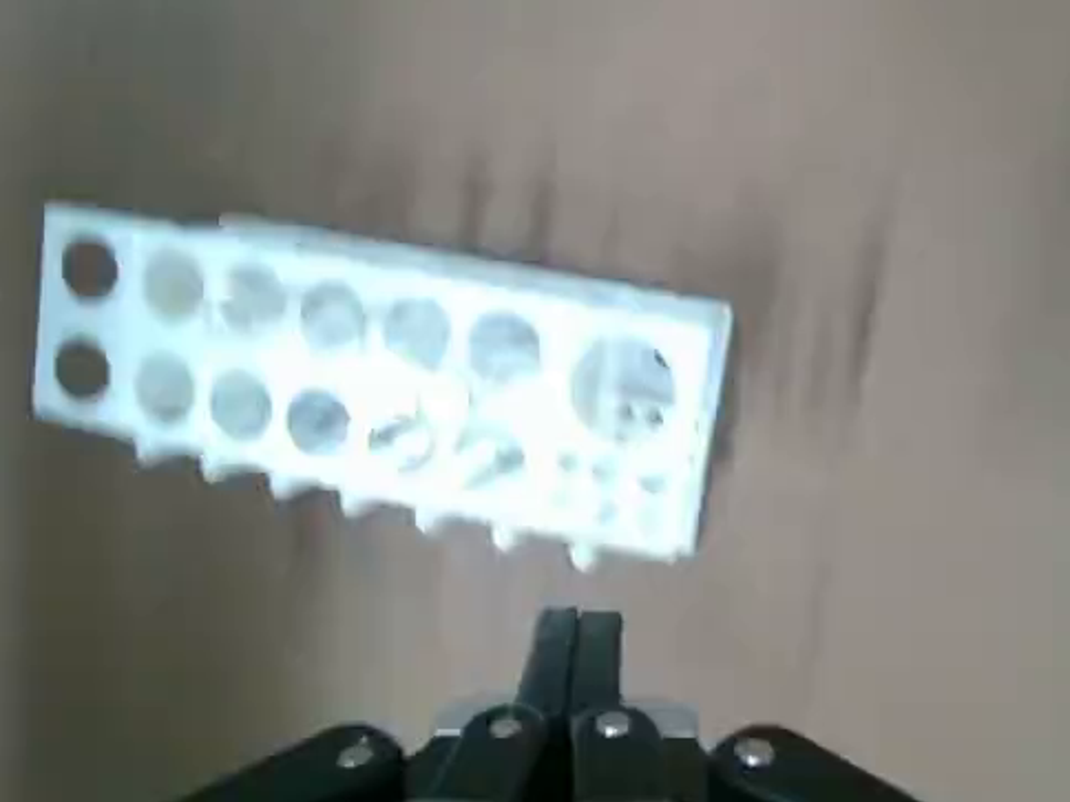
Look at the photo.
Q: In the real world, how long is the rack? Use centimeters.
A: 23.8 centimetres
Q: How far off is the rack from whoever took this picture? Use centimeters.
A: 25.8 centimetres
